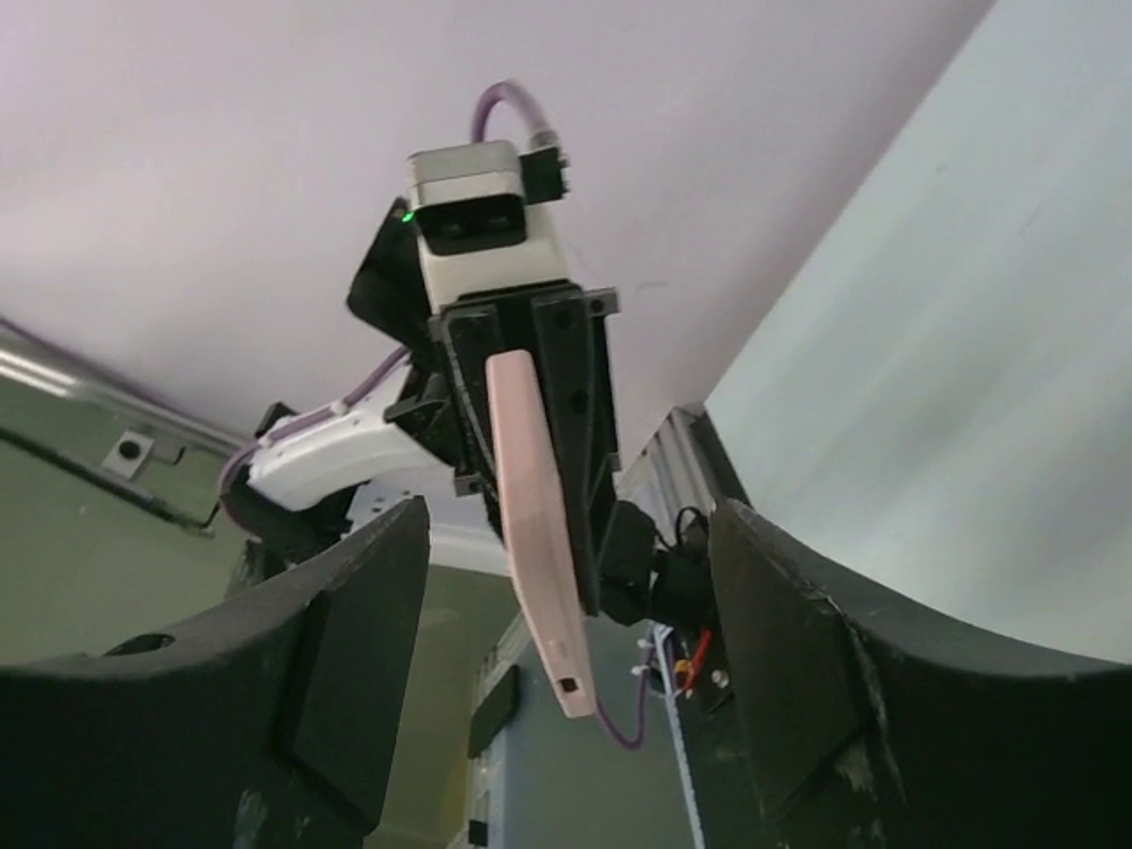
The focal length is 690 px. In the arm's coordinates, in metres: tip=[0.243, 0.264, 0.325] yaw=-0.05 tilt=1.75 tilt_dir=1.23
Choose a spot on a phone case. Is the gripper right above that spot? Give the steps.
Phone case: at (535, 533)
Where the gripper would land: right of the picture
Offset right in the picture ≈ -0.020 m
Offset up in the picture ≈ 0.012 m
Picture right, in the arm's axes = (cos(yaw), sin(yaw)) = (cos(-0.05), sin(-0.05)) = (0.999, -0.050)
Picture up, in the arm's axes = (-sin(yaw), cos(yaw)) = (0.050, 0.999)
Move = offset right · picture right + offset up · picture up = -0.020 · (0.999, -0.050) + 0.012 · (0.050, 0.999) = (-0.019, 0.013) m
Target = tip + move = (0.243, 0.264) + (-0.019, 0.013) = (0.224, 0.277) m
Distance to move = √((-0.019)² + 0.013²) = 0.023 m
Lined up (within 0.02 m)? 0.023 ≥ 0.02, so no
